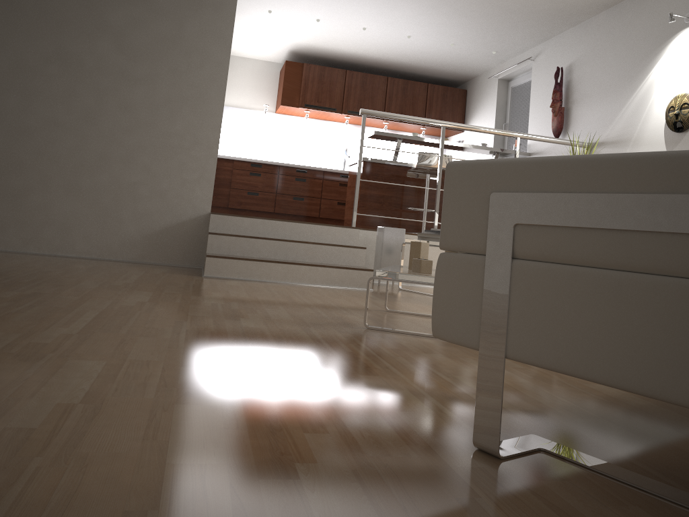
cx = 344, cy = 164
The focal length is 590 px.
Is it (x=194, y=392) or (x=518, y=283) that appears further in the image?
(x=194, y=392)

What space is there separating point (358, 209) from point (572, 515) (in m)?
5.53

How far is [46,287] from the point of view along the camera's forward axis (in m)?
2.76

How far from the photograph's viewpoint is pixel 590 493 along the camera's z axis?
0.99 meters

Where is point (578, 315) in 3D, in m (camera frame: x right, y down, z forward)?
(0.41, 0.26, 1.02)

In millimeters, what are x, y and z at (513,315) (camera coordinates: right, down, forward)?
(322, 287, 1121)

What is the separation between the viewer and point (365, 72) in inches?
347

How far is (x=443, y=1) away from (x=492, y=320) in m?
5.21

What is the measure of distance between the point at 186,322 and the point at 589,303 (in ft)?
5.34

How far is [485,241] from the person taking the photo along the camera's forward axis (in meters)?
1.20

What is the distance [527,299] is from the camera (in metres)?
1.10

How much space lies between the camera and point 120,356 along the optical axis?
1599mm

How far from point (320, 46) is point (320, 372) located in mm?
6516

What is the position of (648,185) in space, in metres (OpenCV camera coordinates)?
(0.50, 0.03, 0.96)

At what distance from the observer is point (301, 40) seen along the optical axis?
7.60 meters

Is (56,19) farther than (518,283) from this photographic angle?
Yes

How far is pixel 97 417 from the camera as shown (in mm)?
1117

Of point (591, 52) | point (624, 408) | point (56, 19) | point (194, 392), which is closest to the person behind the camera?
point (194, 392)

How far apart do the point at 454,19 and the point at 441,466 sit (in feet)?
19.2

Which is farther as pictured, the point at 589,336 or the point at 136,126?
the point at 136,126

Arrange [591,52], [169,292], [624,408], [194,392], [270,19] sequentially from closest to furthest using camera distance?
[194,392], [624,408], [169,292], [591,52], [270,19]

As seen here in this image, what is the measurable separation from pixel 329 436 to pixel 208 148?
3.93m

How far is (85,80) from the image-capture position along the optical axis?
468 centimetres
